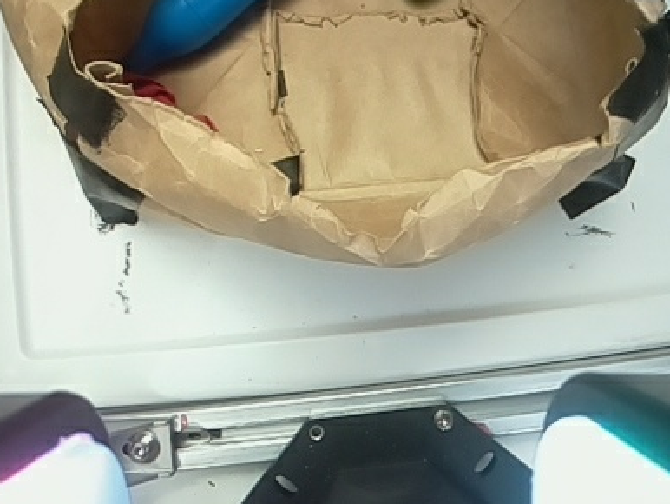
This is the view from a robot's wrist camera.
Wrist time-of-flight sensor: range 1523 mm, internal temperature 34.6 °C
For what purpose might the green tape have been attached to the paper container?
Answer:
The tape is black, not green; it may secure the container.
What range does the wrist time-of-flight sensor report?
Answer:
The wrist time-of-flight sensor reports a range of 1523 mm.
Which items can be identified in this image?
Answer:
Brown paper container, blue object, red object, black tape, white surface, metal rail, gripper parts
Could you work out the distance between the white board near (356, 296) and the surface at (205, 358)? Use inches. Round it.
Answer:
Around 3 inches.
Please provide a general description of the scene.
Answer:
A crumpled brown paper container, held in places with black tape, rests on a white surface. A smooth blue object and a crinkled red object are partly visible inside it. A metal rail and dark parts of the robot's gripper appear in the foreground.
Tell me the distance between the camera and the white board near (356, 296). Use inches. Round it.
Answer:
Around 11 inches.
